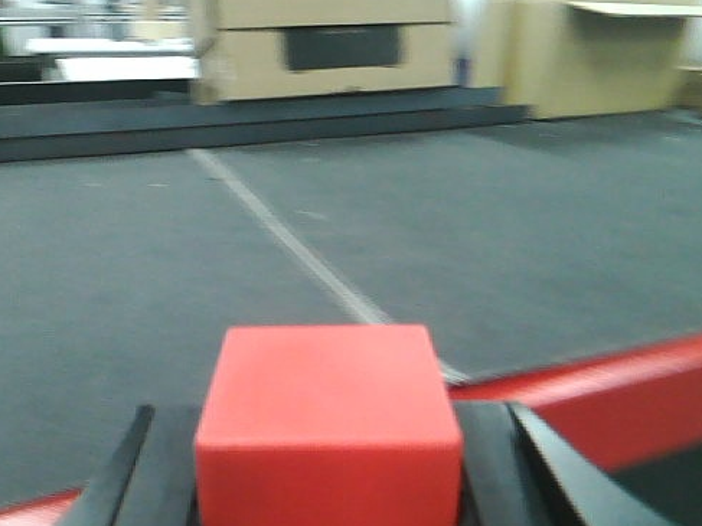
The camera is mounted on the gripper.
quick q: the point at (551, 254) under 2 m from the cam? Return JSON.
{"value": true}

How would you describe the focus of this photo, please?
Somewhat soft and blurry.

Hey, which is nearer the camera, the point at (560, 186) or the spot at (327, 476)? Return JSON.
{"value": "spot at (327, 476)"}

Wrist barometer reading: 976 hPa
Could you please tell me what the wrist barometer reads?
The wrist barometer reads 976 hPa.

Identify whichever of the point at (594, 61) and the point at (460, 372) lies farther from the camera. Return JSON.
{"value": "point at (594, 61)"}

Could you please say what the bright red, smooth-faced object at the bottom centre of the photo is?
It is a red block with a box-like shape.

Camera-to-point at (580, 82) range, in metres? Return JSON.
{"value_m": 1.68}

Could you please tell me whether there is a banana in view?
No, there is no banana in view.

